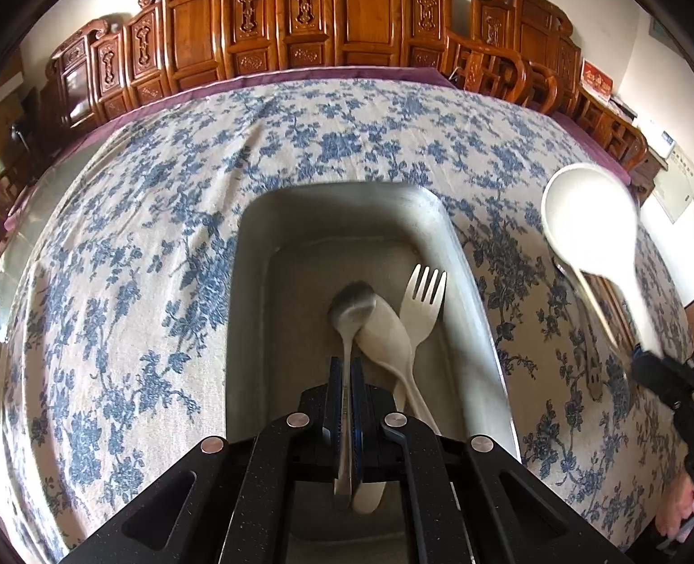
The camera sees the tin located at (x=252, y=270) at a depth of 16.0 cm.
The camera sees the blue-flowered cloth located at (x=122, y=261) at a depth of 19.8 cm.
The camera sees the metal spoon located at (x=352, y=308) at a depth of 16.8 cm.
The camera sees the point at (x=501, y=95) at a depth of 59.5 cm.
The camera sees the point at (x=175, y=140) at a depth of 31.4 cm.
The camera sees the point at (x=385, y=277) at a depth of 19.1 cm.
